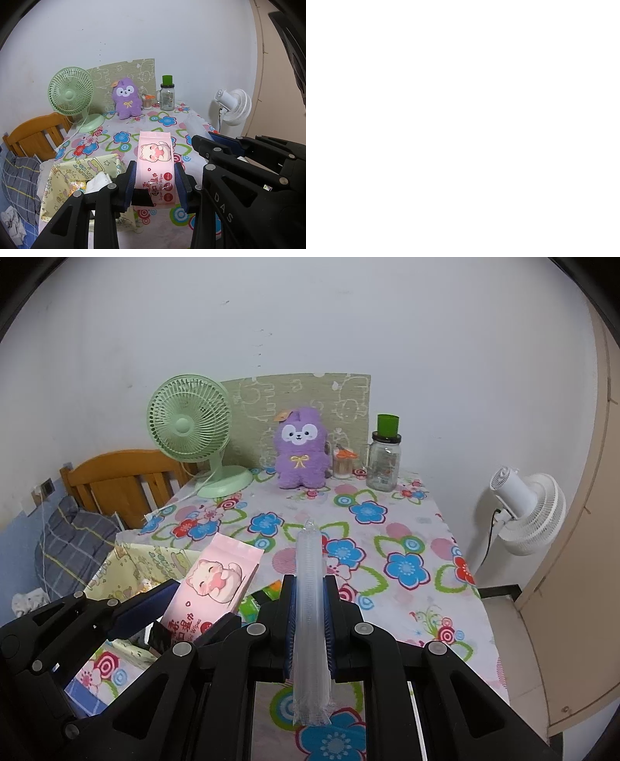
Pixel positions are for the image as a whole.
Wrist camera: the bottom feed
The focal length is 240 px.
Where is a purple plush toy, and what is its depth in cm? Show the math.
Location: (300, 448)
Edges: (275, 448), (324, 447)
Size in the image = √((324 − 275)² + (448 − 447)²) = 49 px
Real size ≈ 12.5 cm
Depth = focal length × real size ÷ size in the image = 240 × 12.5 ÷ 49 = 61.2 cm
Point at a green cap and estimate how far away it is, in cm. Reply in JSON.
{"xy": [388, 426], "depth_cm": 49.4}
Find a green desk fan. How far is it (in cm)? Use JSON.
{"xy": [189, 427], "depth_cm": 43.7}
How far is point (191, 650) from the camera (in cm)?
6.6
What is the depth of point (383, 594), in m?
0.333
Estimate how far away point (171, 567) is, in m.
0.296
